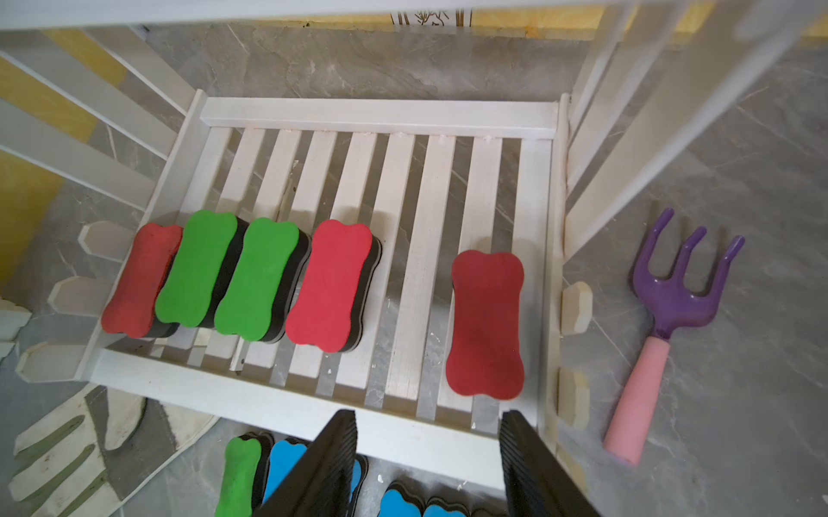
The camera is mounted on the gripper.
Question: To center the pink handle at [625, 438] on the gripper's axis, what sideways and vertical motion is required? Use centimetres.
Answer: right: 16.4cm and down: 13.9cm

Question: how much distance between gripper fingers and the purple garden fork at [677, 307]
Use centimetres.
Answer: 29.0cm

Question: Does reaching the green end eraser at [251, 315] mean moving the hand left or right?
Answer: left

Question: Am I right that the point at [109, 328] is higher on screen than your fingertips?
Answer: yes

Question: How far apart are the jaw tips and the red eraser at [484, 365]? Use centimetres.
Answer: 5.9cm

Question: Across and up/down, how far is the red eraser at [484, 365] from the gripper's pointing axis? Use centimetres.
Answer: right: 3.0cm and down: 2.1cm

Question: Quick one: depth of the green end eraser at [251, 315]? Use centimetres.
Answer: 17.2cm

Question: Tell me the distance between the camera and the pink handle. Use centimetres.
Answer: 23.7cm

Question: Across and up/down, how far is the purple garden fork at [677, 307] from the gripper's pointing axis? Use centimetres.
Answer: right: 23.2cm and down: 6.8cm

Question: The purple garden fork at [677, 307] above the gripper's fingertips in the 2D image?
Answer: yes

